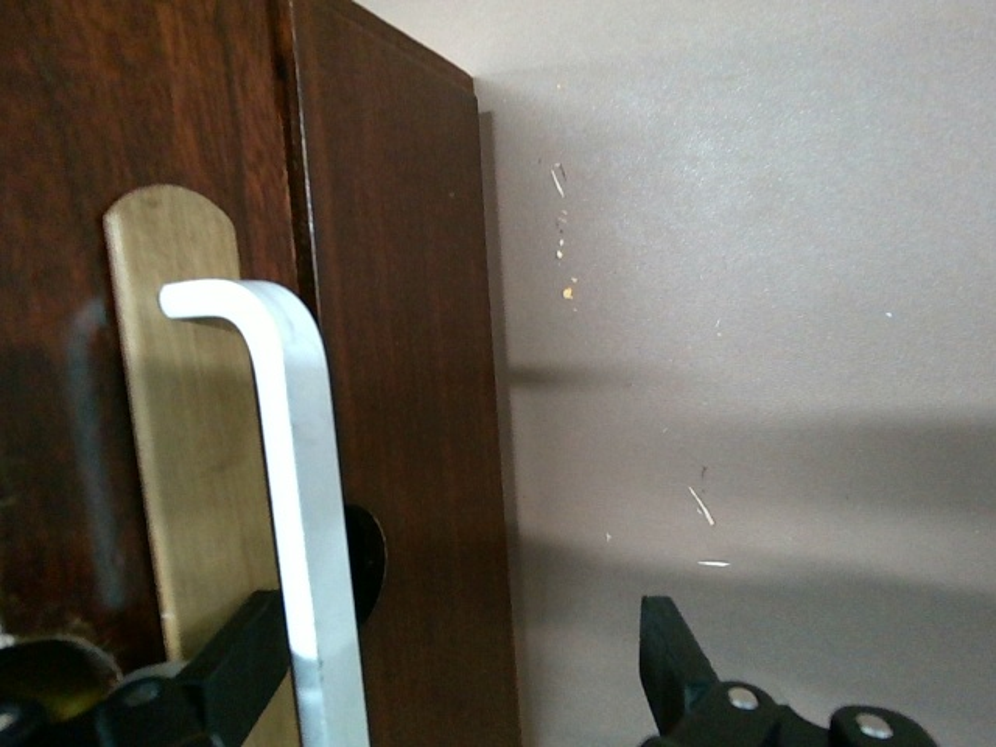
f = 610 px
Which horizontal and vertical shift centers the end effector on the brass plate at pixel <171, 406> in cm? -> left: 5.8 / up: 6.0
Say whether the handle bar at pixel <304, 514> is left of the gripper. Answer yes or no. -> Yes.
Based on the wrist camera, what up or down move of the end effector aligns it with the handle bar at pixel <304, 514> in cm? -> up: 4.0
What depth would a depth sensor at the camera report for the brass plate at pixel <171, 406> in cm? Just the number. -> 12.5
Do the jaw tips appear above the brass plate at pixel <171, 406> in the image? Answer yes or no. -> No.
